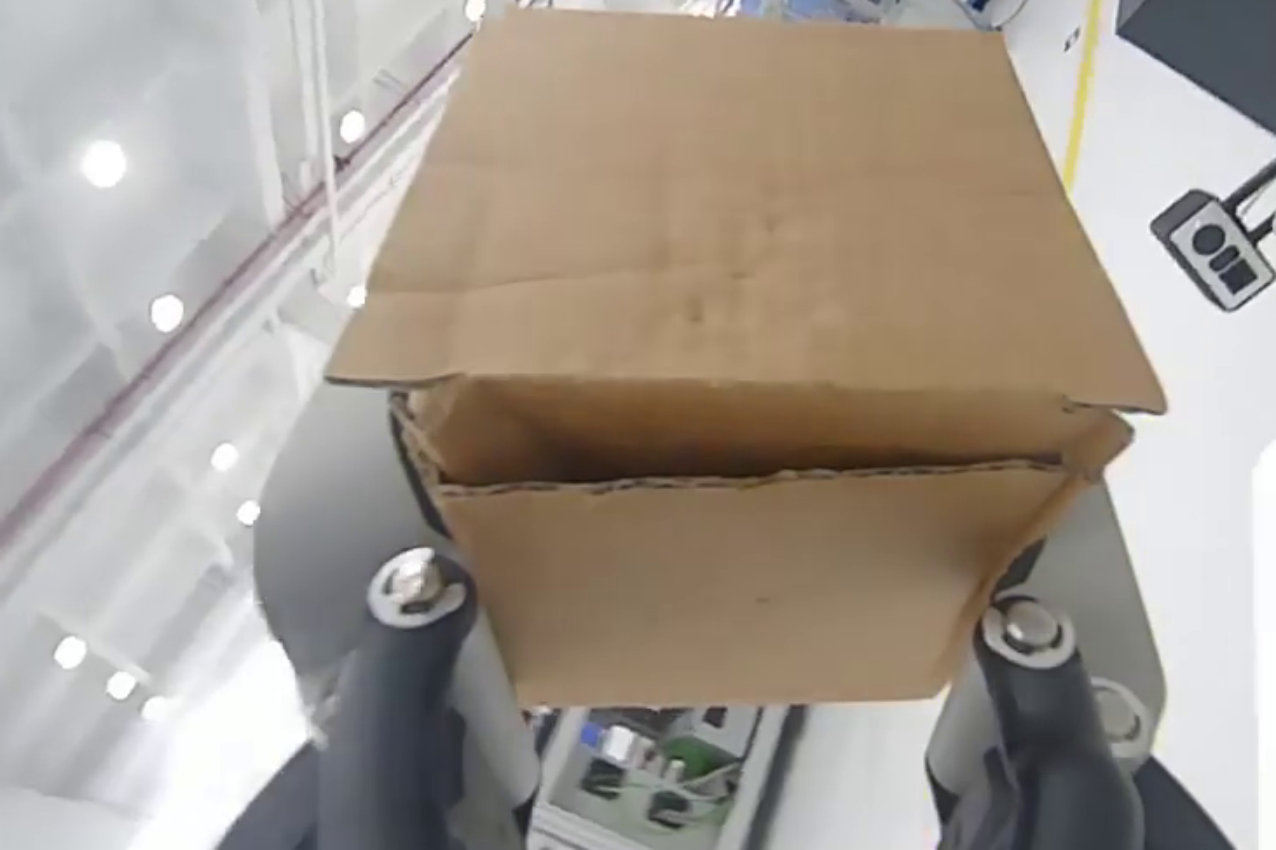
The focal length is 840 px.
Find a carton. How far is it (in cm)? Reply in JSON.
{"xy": [723, 323], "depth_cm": 8.9}
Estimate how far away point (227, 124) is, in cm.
668.6
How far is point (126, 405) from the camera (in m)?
6.535
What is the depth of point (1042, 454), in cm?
9.1
